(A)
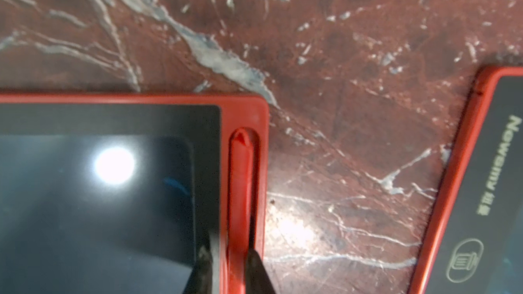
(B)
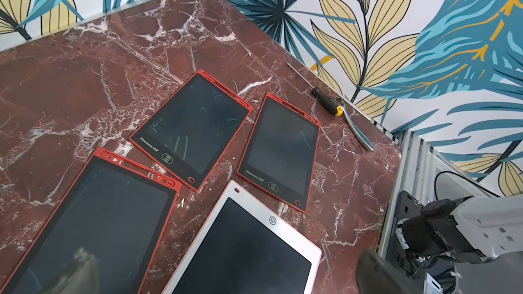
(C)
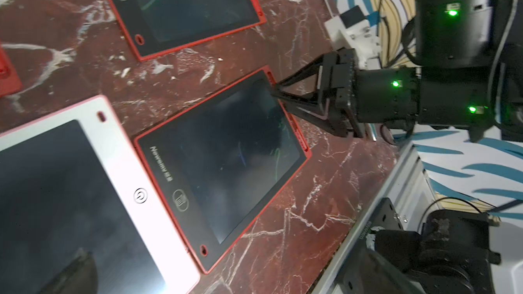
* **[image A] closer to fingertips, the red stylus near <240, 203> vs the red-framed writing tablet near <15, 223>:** red stylus
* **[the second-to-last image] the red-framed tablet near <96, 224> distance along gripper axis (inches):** 7.5
